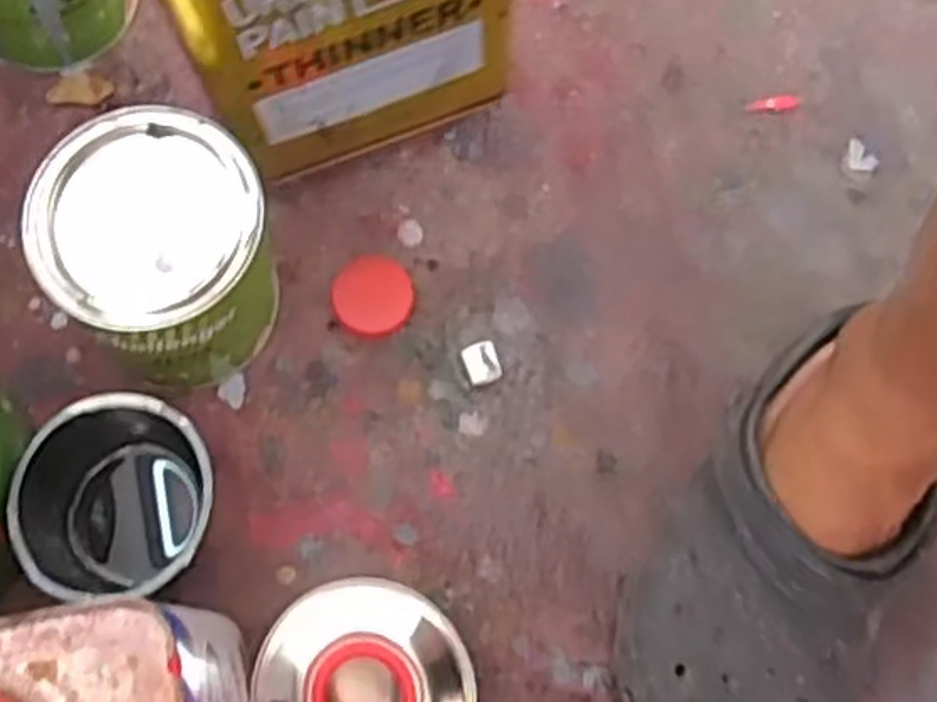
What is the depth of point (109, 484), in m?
0.477
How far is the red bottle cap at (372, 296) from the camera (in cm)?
58.8
